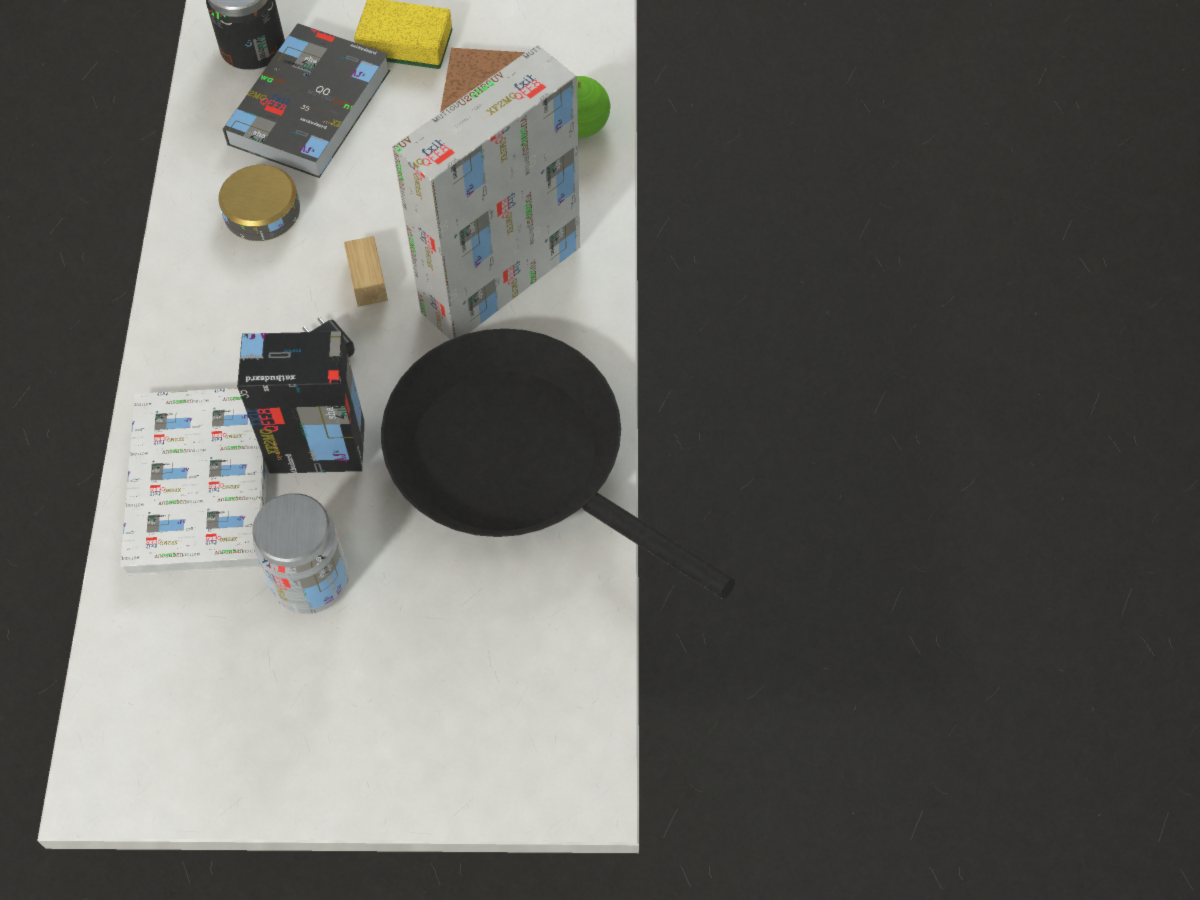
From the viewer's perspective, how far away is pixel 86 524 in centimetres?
232.5

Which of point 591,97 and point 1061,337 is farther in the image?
point 1061,337

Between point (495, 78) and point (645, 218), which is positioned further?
point (645, 218)

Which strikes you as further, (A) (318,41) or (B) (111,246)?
(B) (111,246)

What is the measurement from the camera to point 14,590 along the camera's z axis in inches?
89.59

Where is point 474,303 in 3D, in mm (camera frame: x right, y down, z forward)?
(-131, -153, 1719)

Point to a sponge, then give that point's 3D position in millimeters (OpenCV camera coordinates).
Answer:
[405,32], at (-226, -485, 1917)

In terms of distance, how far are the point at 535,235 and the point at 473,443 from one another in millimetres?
228

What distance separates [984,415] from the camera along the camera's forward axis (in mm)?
2409

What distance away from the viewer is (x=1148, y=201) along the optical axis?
260.0cm

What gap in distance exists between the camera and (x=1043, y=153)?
2.65 m

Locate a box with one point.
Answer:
(302,401)

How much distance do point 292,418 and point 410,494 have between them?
0.452ft

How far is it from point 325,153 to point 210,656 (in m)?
0.60

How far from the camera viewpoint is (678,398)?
7.954 ft

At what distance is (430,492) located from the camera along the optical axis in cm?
165.6

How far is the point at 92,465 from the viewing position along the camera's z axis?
237.1 centimetres

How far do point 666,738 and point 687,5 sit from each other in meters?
1.30

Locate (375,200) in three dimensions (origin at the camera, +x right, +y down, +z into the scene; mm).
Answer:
(-251, -279, 1841)
